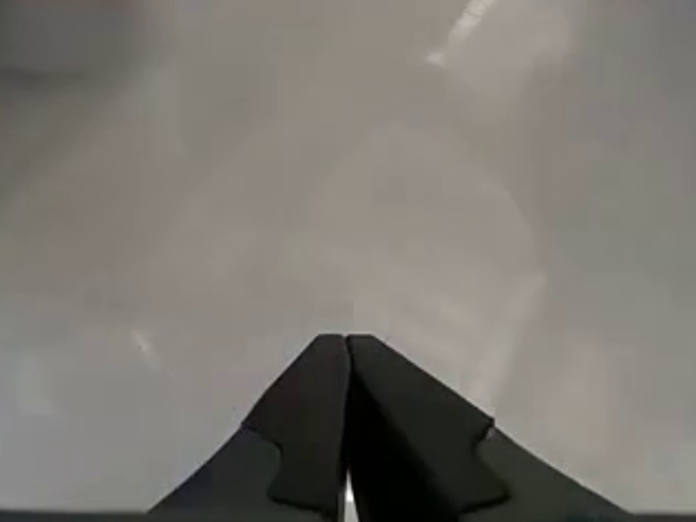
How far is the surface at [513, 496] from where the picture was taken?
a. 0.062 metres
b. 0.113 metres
a.
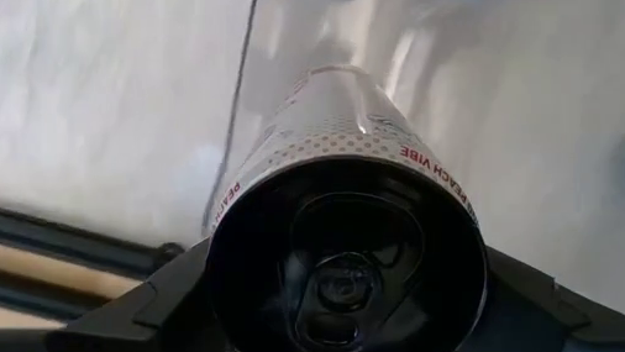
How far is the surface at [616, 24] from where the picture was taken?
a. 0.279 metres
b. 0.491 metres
a.
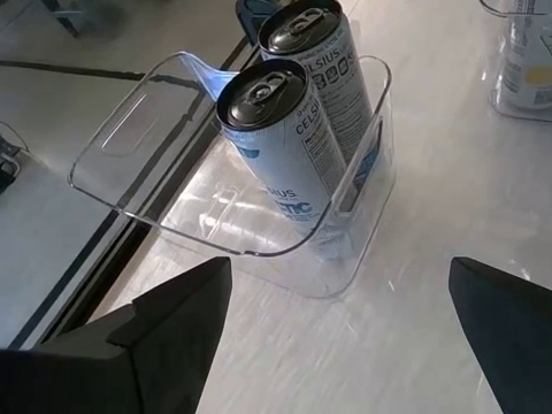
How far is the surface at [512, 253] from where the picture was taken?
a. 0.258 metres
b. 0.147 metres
a.
